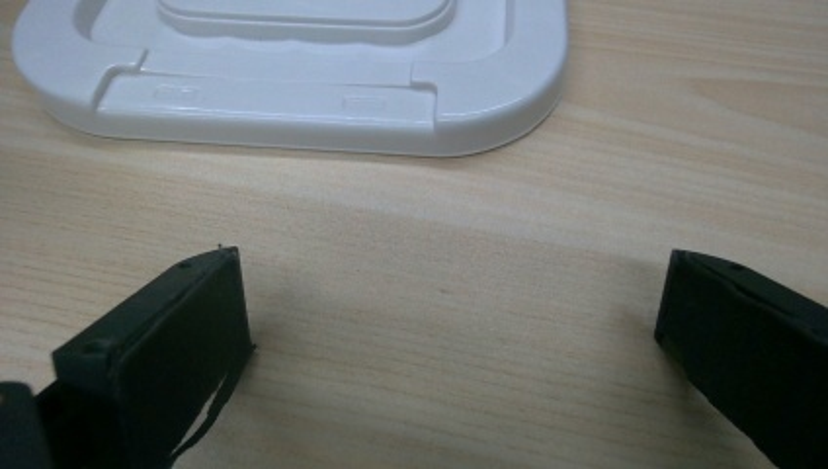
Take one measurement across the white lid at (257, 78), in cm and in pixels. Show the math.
Physical size ≈ 14.9 cm
Opposite edges: (28, 78), (559, 78)
Size in the image = 559 − 28 = 531 px
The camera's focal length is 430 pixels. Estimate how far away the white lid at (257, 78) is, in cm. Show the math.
Depth = focal length × physical size ÷ size in the image = 430 × 14.9 ÷ 531 = 12.1 cm
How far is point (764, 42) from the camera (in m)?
0.14
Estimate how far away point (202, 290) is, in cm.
6.8
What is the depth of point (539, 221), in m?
0.11
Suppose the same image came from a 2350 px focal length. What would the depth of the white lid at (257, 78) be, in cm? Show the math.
Depth = focal length × physical size ÷ size in the image = 2350 × 14.9 ÷ 531 = 65.9 cm
